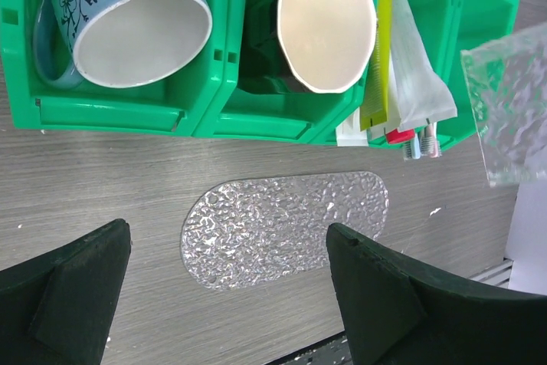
How much lateral travel brings the tool tip in line with the glittery tray at x=258, y=220 in millimetres?
right: 30
Robot, is the blue mug at x=134, y=40 under 200 mm from your finger tips? True or false?
True.
how much left or right till im lined up with the red cap at x=396, y=137
(Unit: millimetres)
right: 166
The glittery tray at x=258, y=220: still ahead of the fingertips after they advance 70 mm in the direction they face? True or false?
True.
